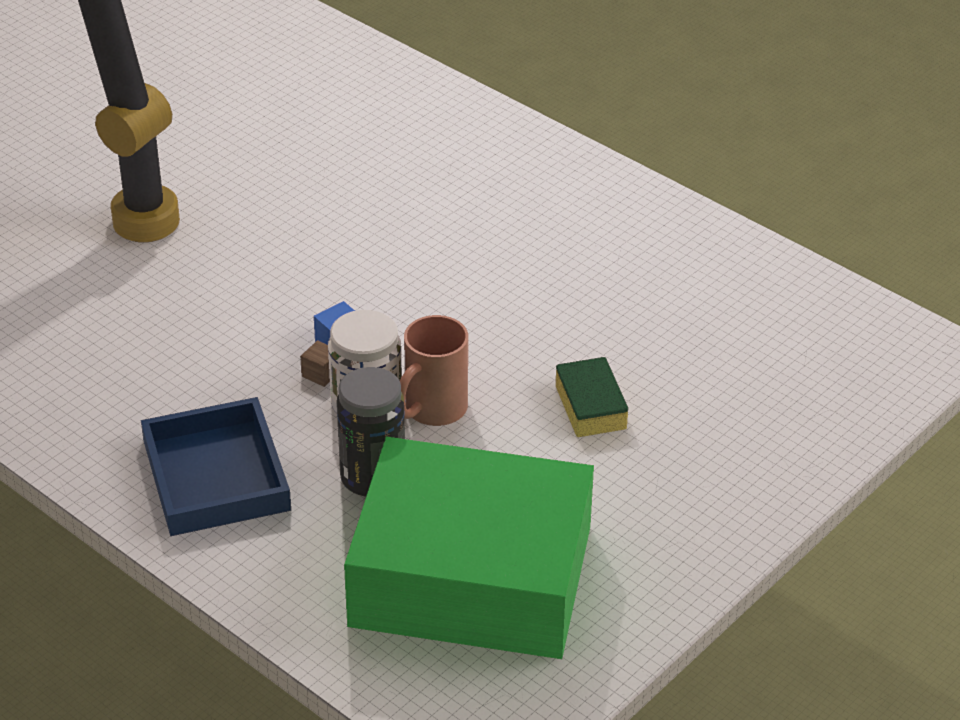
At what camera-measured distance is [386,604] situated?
2044 mm

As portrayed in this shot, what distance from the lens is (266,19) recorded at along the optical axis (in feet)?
9.500

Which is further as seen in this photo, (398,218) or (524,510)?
(398,218)

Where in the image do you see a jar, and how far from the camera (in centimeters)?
(367,423), 213.6 centimeters

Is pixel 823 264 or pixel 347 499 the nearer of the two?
pixel 347 499

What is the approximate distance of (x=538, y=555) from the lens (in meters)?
2.028

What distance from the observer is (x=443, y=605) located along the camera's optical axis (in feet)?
6.658

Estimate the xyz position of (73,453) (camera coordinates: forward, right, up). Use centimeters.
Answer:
(225.8, -43.0, -9.9)

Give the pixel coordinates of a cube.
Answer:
(316, 364)

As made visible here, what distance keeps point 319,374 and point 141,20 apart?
0.789 meters

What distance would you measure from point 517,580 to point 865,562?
1.117 m

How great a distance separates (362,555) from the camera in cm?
202.7

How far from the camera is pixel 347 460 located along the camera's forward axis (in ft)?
7.161

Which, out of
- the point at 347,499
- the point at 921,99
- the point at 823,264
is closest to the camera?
the point at 347,499

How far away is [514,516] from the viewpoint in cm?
206.7

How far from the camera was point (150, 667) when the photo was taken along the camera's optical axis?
2.845 m

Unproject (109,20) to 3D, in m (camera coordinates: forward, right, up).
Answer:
(2.360, -0.409, 0.375)

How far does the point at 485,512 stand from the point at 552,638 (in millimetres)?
139

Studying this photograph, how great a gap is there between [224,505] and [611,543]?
394 mm
